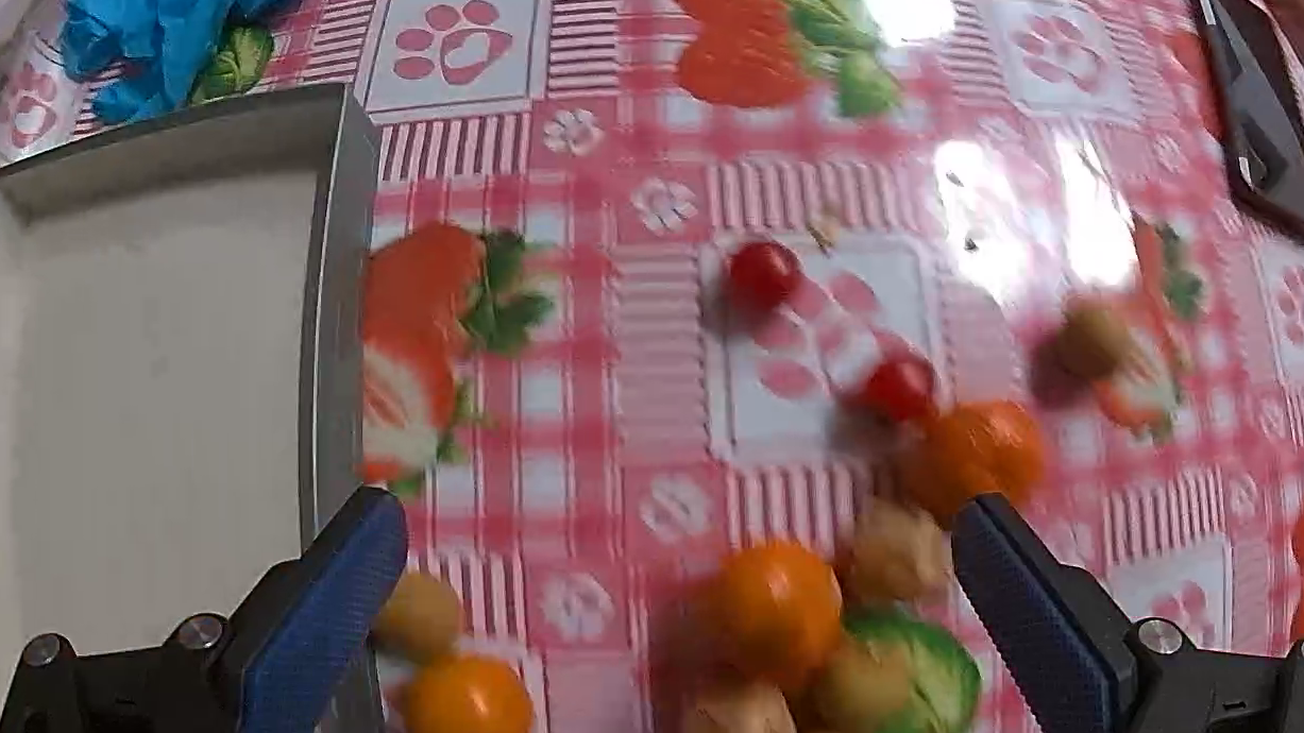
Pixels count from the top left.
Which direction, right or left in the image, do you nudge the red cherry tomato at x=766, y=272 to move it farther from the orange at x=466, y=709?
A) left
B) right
B) right
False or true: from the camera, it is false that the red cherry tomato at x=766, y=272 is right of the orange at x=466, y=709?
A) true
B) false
B) false
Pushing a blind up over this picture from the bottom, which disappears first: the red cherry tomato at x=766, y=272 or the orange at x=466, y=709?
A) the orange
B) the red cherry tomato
A) the orange
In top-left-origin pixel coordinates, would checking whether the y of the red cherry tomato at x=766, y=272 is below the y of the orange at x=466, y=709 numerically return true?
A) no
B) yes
B) yes
